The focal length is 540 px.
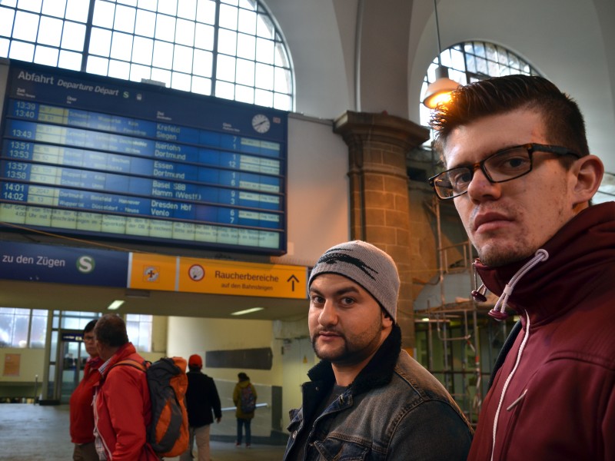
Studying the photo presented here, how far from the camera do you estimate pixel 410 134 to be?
975 centimetres

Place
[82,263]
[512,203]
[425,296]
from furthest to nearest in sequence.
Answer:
[425,296] → [82,263] → [512,203]

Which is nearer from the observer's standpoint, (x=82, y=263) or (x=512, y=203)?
(x=512, y=203)

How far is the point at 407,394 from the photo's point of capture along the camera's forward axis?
5.43 ft

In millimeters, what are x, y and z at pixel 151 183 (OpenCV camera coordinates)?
(-2201, -665, 7531)

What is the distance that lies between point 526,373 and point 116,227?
6.84 meters

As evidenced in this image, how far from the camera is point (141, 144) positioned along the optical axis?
760 centimetres

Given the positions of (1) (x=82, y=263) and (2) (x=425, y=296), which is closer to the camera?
(1) (x=82, y=263)

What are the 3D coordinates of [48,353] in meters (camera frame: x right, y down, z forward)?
(-11.24, 5.36, 23.25)

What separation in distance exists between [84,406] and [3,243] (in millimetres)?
3450

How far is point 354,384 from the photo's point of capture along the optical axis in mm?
1777

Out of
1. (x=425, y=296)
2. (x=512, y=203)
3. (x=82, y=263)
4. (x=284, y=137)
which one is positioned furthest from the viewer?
(x=425, y=296)

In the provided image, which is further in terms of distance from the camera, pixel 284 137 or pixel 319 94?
pixel 319 94

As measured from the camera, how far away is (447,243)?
480 inches

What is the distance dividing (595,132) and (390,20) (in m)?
6.77

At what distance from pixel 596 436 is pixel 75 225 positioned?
7.05 metres

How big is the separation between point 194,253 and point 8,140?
2.81 meters

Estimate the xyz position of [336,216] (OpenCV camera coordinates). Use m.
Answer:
(0.49, -0.24, 9.05)

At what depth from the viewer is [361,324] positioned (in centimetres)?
187

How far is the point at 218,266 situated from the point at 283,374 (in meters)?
5.09

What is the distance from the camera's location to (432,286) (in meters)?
10.2

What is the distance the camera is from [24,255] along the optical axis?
22.0 feet

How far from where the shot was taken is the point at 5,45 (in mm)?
9195
